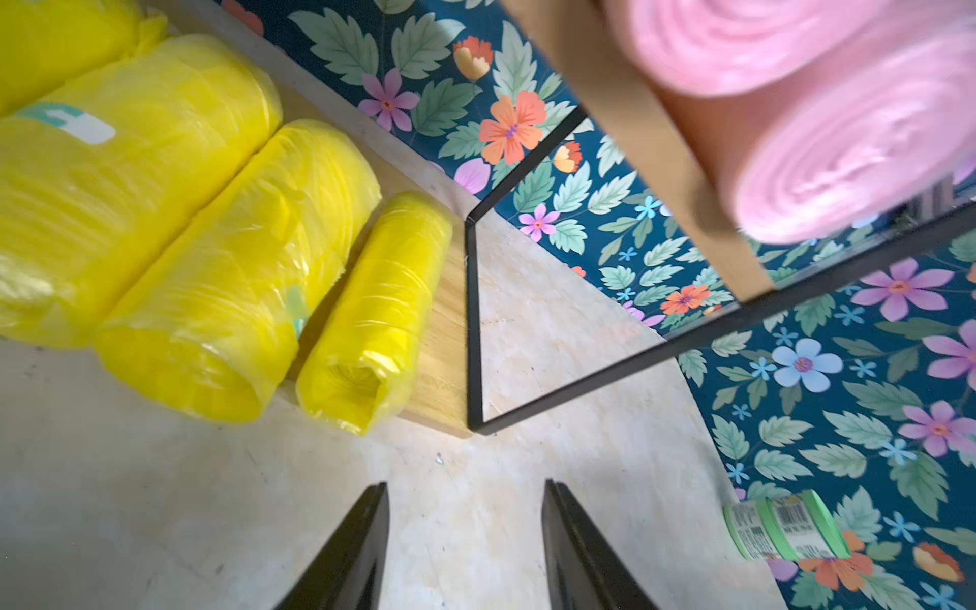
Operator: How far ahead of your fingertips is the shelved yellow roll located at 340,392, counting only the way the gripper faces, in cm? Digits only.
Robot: 5.9
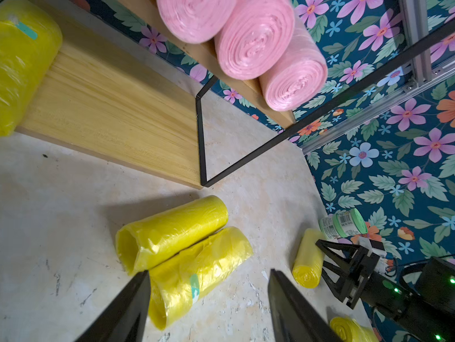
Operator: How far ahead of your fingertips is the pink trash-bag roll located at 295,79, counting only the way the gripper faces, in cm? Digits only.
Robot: 10.8
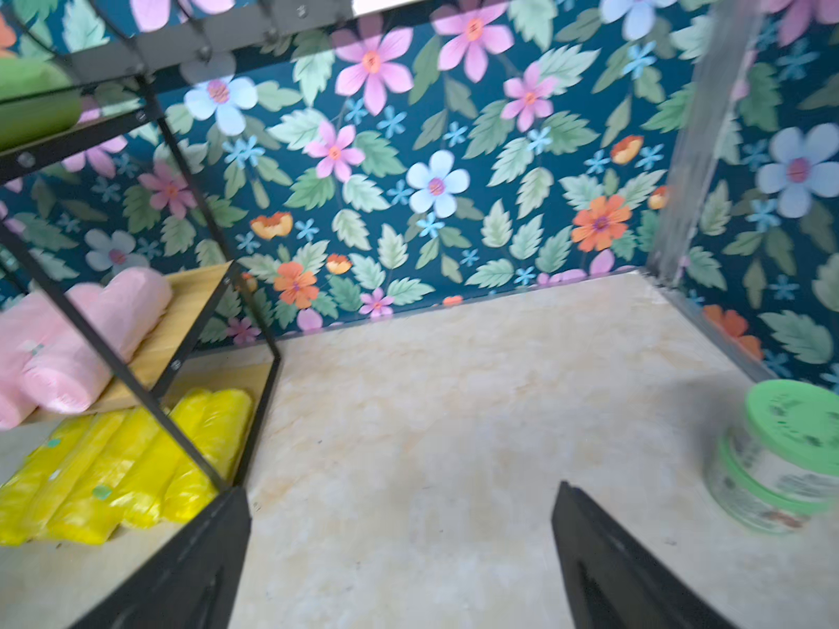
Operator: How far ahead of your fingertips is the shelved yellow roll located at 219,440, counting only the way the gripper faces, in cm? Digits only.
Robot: 22.8
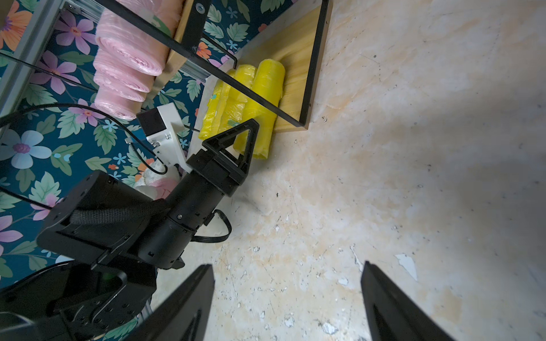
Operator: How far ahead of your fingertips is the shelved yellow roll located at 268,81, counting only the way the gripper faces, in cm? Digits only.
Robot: 25.6
